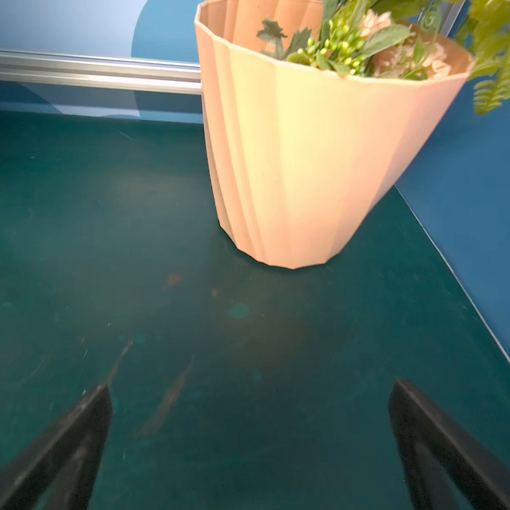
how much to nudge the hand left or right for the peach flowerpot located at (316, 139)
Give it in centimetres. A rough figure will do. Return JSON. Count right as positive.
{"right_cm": 5}
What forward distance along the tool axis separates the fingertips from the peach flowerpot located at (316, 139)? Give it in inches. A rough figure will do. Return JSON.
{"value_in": 5}
